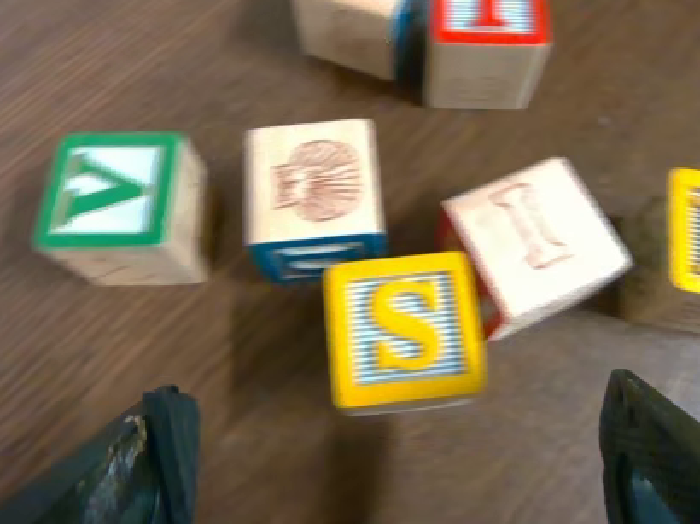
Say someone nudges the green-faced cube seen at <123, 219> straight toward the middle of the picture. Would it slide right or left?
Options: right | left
right
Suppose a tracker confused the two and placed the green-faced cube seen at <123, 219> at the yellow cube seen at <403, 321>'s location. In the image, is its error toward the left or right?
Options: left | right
right
